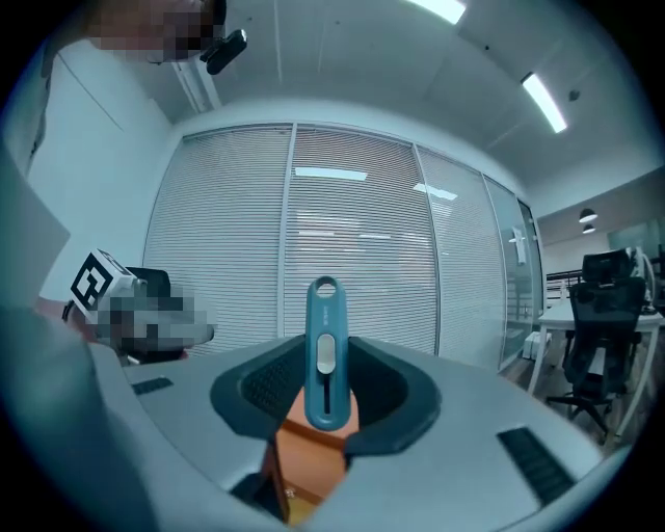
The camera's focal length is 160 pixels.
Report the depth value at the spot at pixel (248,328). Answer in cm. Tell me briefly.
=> The spot at pixel (248,328) appears at a camera distance of 82.9 cm.
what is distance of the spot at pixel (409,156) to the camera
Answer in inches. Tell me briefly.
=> In camera coordinates, the spot at pixel (409,156) has a depth of 46.9 in.
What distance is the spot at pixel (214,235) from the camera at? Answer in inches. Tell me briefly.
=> The spot at pixel (214,235) sits 34.1 in from the camera.
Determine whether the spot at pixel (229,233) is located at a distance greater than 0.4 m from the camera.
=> Yes.
